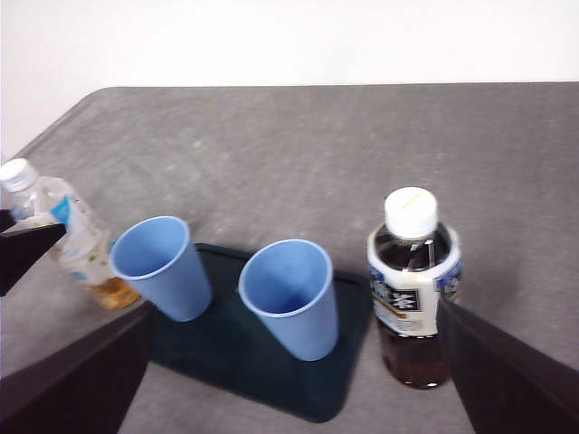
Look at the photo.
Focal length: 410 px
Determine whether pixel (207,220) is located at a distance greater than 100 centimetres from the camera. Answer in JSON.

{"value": false}

